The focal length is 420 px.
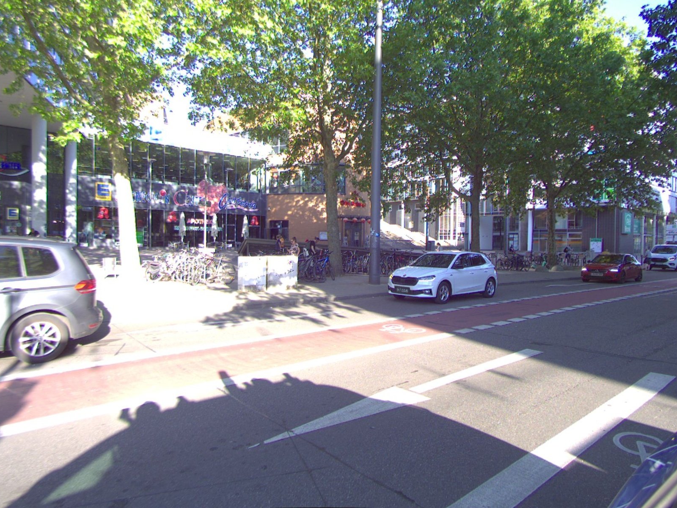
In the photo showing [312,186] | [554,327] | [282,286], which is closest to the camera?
[554,327]

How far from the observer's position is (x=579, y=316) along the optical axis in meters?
9.47

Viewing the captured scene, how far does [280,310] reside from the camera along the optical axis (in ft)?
32.7

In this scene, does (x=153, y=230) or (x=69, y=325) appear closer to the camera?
(x=69, y=325)

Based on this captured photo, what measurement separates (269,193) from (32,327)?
138ft

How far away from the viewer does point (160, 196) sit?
39249 millimetres

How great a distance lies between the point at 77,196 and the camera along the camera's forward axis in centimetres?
3490

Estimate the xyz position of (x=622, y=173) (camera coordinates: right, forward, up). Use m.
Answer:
(22.87, 34.76, 6.23)

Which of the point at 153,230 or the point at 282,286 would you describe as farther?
the point at 153,230

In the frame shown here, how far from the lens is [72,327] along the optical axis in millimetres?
5707

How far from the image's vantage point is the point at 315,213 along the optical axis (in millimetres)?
45300

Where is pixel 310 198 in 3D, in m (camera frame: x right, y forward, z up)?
(-3.01, 45.28, 5.76)

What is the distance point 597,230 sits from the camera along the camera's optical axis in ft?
181

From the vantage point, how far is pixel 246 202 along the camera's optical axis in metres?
45.0

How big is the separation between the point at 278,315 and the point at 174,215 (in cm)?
3444

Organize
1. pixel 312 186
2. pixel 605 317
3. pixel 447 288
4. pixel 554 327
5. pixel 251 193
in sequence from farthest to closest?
pixel 312 186
pixel 251 193
pixel 447 288
pixel 605 317
pixel 554 327

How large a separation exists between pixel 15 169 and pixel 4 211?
6032 millimetres

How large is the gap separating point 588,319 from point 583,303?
2.87 m

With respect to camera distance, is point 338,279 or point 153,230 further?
point 153,230

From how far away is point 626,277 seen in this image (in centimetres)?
2058

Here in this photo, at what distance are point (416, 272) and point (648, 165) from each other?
2481 centimetres

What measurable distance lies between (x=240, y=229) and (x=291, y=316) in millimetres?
37071

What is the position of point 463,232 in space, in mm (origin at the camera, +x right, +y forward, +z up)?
(21551, 73494, 3578)
